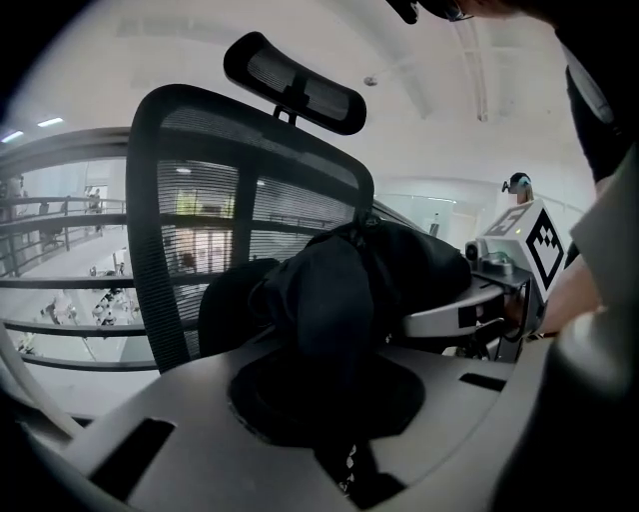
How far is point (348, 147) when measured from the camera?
3.592 m

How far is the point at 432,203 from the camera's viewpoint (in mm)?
3524

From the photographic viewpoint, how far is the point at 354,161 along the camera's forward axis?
1.214 ft

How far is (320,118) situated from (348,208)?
249mm

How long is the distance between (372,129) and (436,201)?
2557 millimetres

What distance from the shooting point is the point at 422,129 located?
2.230 m

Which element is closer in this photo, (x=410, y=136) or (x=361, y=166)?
(x=361, y=166)

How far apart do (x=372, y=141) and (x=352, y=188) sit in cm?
397.5

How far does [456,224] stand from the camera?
3.135 metres

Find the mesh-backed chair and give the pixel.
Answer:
(191, 209)

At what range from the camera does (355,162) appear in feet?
1.221

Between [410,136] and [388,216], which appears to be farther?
[410,136]

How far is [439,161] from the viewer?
218.6 centimetres

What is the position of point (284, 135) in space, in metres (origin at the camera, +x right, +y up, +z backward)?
(-0.077, 0.253, -0.262)

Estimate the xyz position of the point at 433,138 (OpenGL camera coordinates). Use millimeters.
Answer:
(2263, 2360, -2133)

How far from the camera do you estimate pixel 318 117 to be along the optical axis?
0.301 meters

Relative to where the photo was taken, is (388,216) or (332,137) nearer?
(388,216)

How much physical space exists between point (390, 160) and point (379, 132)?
2.750 ft
